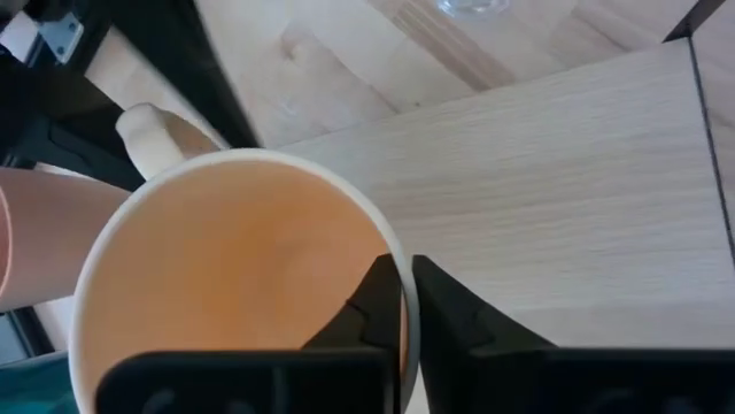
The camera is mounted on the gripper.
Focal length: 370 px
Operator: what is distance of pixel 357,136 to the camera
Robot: 24.2 cm.
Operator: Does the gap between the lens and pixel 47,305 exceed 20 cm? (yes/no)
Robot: Yes.
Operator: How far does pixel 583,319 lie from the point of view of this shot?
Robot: 18.5 cm.
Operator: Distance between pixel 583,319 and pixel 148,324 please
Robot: 19.0 cm.
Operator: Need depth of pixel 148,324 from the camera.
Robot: 11.2 cm.
